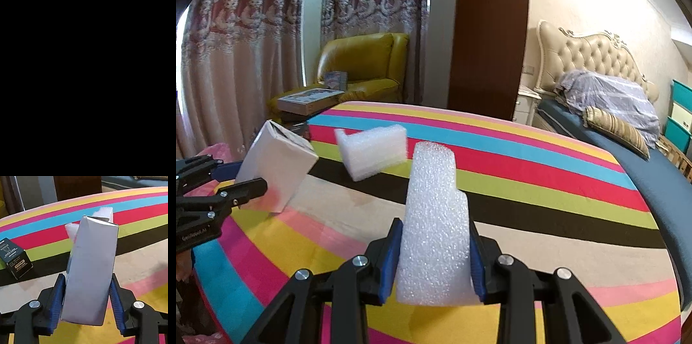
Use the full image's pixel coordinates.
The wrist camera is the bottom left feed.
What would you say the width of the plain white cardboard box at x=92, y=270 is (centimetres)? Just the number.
3.6
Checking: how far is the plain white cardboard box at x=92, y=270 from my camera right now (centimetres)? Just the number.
10.7
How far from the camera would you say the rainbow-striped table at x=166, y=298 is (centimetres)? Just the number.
15.3
